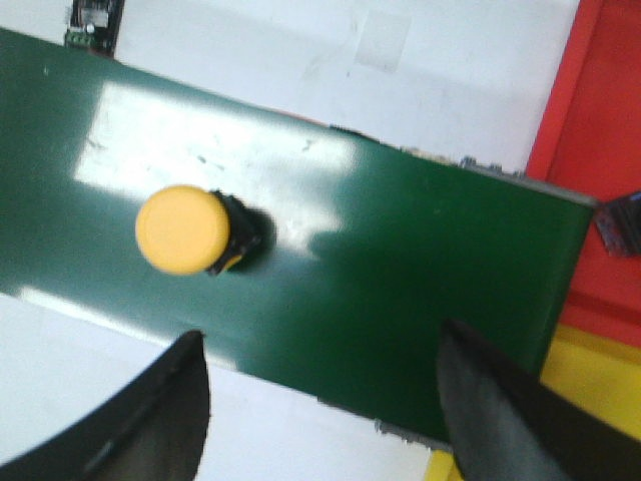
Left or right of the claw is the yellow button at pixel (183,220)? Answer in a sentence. Horizontally, the yellow button at pixel (183,220) is offset from the gripper to the left.
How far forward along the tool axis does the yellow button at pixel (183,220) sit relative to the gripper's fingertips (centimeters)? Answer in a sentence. The yellow button at pixel (183,220) lies ahead of the gripper tips, along the gripper axis, by 10.6 centimeters.
